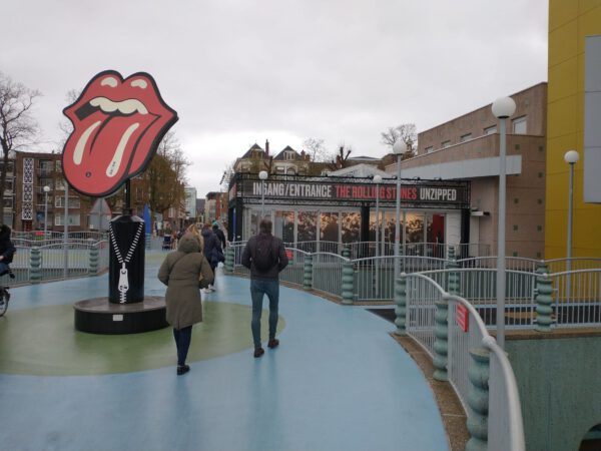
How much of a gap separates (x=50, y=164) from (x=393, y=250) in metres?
66.5

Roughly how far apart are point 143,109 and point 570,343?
8849 mm

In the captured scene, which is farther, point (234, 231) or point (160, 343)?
point (234, 231)

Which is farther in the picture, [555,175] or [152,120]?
[555,175]

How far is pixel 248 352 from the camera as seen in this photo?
645 cm

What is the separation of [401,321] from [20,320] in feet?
23.2

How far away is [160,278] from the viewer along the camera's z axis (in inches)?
216

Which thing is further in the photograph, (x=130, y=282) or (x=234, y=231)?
(x=234, y=231)

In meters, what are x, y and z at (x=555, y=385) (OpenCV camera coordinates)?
(4.51, 2.82, 7.80)

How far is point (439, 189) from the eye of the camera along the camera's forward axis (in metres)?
22.0

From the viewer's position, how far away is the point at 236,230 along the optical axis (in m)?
19.6

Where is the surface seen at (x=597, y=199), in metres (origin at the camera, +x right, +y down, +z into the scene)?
(7.13, -0.61, 10.59)

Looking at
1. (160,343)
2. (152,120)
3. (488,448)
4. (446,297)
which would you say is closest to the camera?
(488,448)

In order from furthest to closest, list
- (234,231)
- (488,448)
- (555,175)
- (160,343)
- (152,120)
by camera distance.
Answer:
(234,231) > (555,175) > (152,120) > (160,343) > (488,448)

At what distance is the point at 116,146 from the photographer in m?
8.18

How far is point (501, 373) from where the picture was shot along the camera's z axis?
2945 mm

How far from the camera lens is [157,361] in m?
6.00

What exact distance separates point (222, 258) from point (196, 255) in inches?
238

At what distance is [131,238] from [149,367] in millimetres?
2951

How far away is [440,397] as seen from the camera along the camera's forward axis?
16.1ft

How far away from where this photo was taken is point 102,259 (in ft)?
55.0

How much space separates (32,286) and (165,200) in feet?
98.6

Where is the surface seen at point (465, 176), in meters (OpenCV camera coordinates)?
(8.07, -2.38, 21.61)
